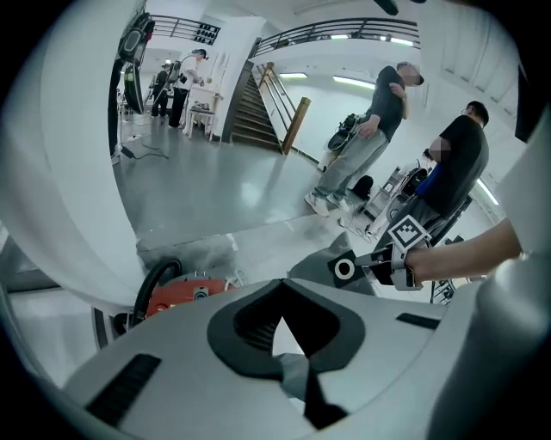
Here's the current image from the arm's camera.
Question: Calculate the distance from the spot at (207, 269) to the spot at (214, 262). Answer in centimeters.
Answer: 7.0

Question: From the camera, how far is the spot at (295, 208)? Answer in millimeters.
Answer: 1051

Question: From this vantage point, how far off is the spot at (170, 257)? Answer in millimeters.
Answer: 440

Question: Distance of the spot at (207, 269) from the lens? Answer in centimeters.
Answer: 70.4

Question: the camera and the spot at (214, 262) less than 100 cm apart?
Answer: Yes

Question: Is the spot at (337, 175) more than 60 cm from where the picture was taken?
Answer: Yes

